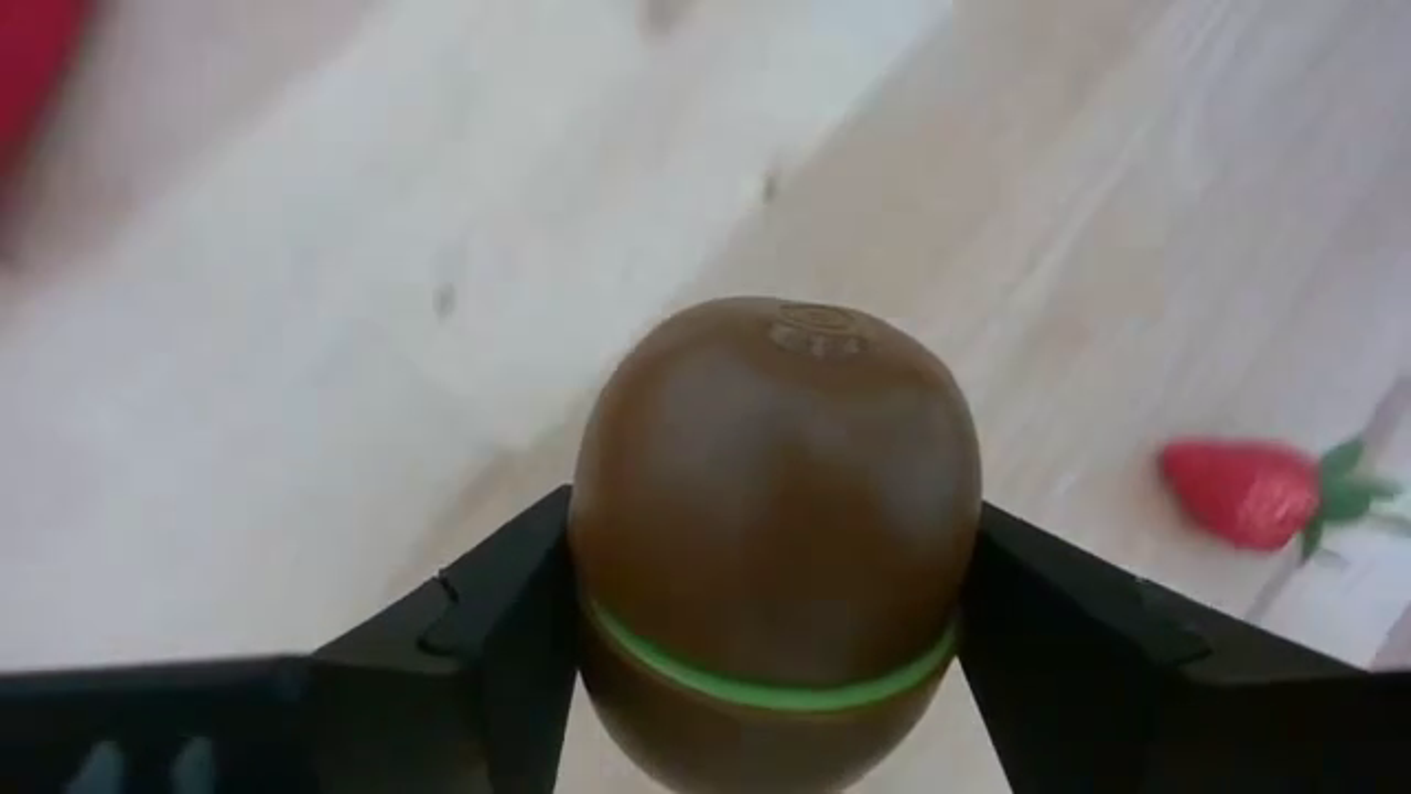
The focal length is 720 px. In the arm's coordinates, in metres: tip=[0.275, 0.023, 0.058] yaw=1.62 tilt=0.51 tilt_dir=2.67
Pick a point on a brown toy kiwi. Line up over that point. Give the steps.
Brown toy kiwi: at (777, 508)
Where the gripper would land: (776, 528)
Error right in the picture ≈ -0.012 m
Error up in the picture ≈ 0.005 m
Picture right, in the arm's axes = (cos(yaw), sin(yaw)) = (cos(1.62), sin(1.62)) = (-0.049, 0.999)
Picture up, in the arm's axes = (-sin(yaw), cos(yaw)) = (-0.999, -0.049)
Move = error right × picture right + error up × picture up = -0.012 × (-0.049, 0.999) + 0.005 × (-0.999, -0.049) = (-0.004, -0.012) m
Target = tip + move = (0.275, 0.023) + (-0.004, -0.012) = (0.271, 0.011) m
Length of the move = √((-0.004)² + (-0.012)²) = 0.013 m
Lined up before moving (within 0.02 m)? 0.013 < 0.02, so yes
